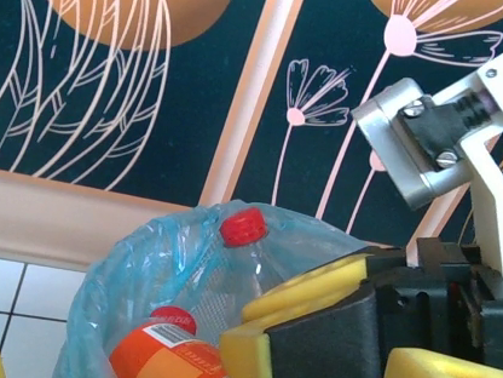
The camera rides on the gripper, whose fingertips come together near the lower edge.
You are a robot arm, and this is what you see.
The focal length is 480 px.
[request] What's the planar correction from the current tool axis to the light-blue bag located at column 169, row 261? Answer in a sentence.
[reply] The gripper should go 0.014 meters left and 0.102 meters down.
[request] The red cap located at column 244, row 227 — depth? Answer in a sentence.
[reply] It's 0.314 meters away.
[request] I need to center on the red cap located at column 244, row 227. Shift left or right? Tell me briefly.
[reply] Right for the red cap located at column 244, row 227.
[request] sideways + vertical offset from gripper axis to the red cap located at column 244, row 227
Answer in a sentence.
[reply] To center the red cap located at column 244, row 227 on the tool axis, the gripper moves 0.035 meters right and 0.085 meters down.
